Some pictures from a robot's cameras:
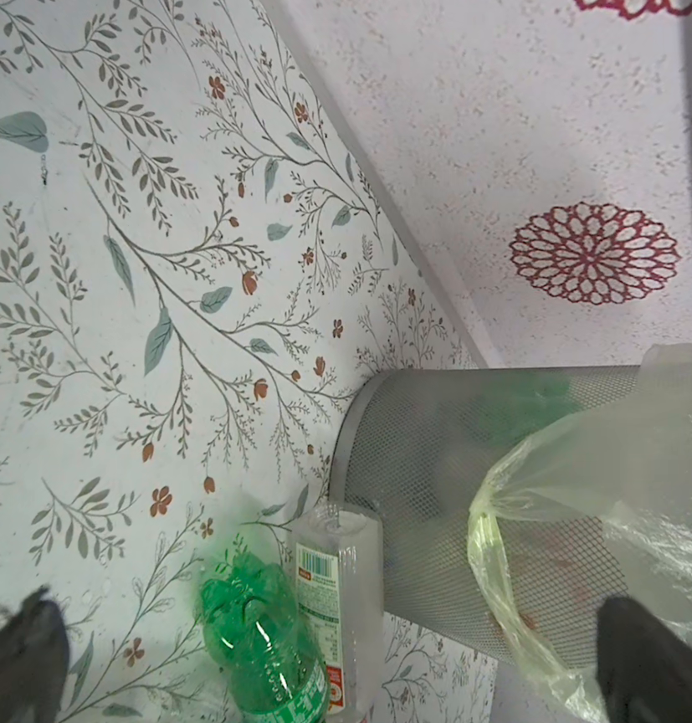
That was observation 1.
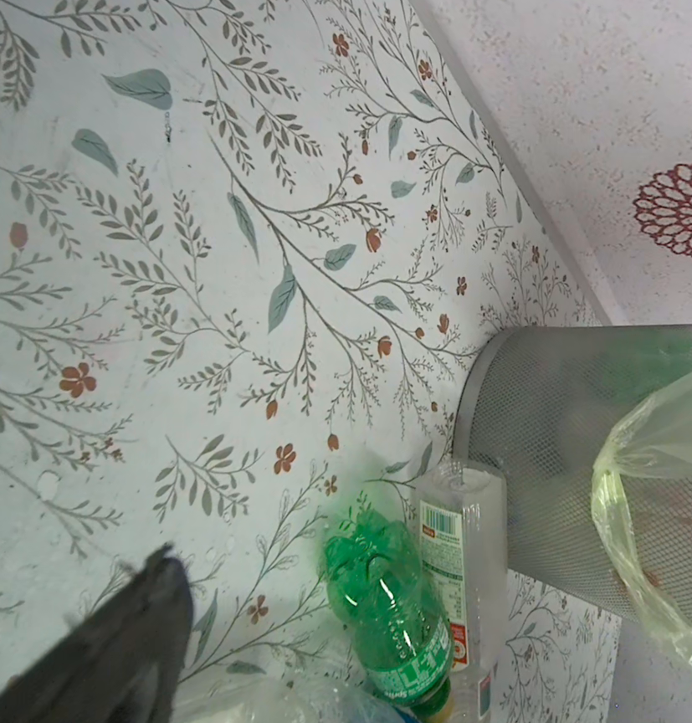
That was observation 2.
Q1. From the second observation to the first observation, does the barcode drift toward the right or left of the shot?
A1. left

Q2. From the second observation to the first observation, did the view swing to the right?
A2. yes

